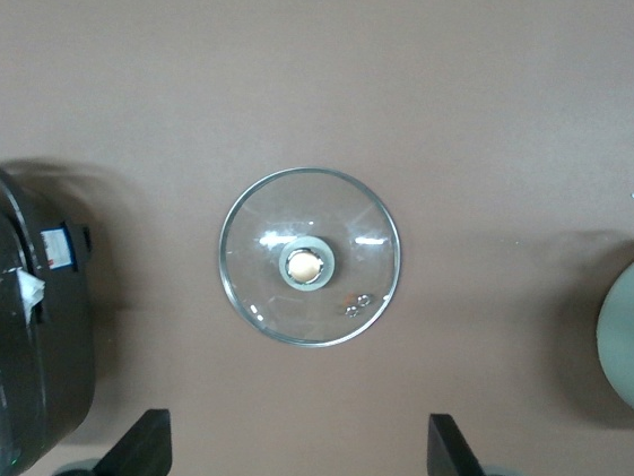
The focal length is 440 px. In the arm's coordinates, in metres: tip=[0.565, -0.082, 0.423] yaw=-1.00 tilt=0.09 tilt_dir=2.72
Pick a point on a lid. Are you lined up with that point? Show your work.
Lid: at (310, 243)
Where the gripper would land: (343, 275)
Offset right in the picture ≈ -0.040 m
Offset up in the picture ≈ 0.046 m
Picture right, in the arm's axes = (cos(yaw), sin(yaw)) = (cos(-1.00), sin(-1.00)) = (0.540, -0.841)
Picture up, in the arm's axes = (-sin(yaw), cos(yaw)) = (0.841, 0.540)
Move = offset right * picture right + offset up * picture up = -0.040 * (0.540, -0.841) + 0.046 * (0.841, 0.540) = (0.017, 0.058) m
Goal = tip + move = (0.565, -0.082) + (0.017, 0.058) = (0.582, -0.024) m
Length of the move = sqrt(0.017^2 + 0.058^2) = 0.060 m
Lined up (within 0.02 m)? 0.060 >= 0.02, so no
